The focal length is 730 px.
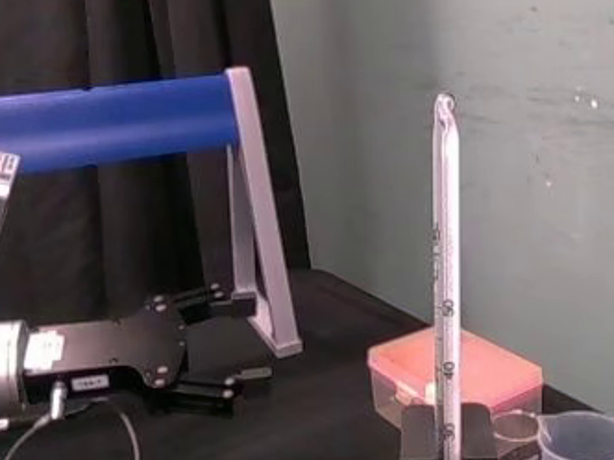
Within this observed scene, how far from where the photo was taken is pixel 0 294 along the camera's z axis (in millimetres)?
1297

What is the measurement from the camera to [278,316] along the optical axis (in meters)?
0.722

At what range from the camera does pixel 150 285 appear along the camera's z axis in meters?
1.223

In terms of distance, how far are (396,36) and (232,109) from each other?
545 mm

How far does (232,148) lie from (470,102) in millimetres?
437

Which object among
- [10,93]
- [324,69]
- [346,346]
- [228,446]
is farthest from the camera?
[324,69]

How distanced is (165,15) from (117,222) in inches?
13.10

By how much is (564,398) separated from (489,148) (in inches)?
19.96

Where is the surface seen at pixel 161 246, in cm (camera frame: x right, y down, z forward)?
(-23.1, 2.4, 122.4)

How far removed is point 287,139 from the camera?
3.616ft

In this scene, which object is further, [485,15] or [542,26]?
[485,15]

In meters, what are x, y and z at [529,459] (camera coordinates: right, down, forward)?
(0.142, 0.146, 0.463)

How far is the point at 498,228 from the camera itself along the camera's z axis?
1046mm

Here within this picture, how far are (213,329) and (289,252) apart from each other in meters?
0.330

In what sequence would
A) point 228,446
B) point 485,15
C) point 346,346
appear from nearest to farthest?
point 228,446, point 346,346, point 485,15

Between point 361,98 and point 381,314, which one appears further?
point 361,98

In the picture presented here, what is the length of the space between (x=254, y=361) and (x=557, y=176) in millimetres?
456

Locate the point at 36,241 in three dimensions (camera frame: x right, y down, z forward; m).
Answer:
(-0.444, 0.015, 1.276)

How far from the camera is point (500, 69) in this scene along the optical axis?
95.9 centimetres

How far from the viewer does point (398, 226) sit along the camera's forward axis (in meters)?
1.300

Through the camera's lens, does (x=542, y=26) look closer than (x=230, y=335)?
No

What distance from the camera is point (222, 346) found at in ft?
2.533

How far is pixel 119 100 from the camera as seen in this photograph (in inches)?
26.76
